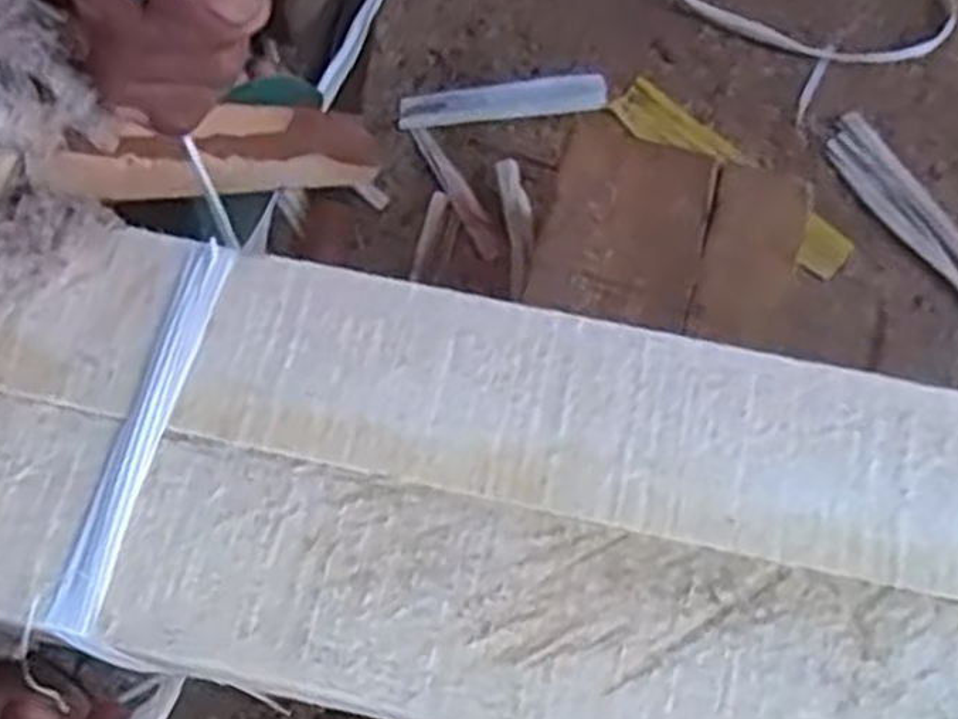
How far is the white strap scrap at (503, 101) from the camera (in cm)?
68.6
